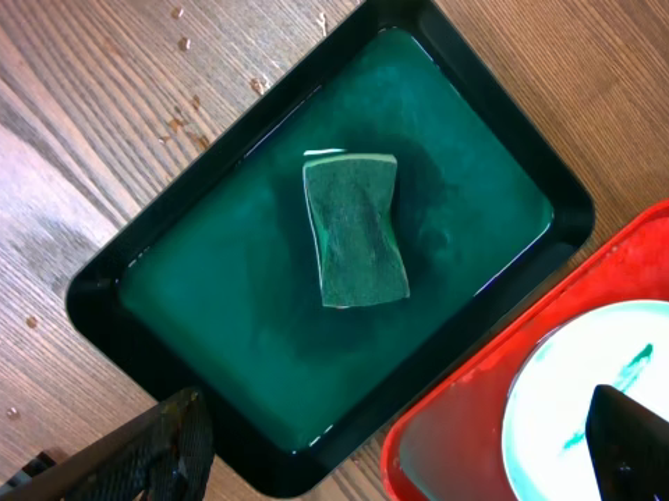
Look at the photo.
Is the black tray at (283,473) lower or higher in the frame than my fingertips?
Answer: Lower.
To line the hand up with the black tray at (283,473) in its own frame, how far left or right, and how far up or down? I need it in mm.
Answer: Left 77mm / down 191mm.
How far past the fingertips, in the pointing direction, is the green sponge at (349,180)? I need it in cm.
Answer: 18cm.
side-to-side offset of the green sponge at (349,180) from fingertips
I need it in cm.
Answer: Left 3cm.
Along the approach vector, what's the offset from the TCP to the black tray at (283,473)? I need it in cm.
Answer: 13cm.
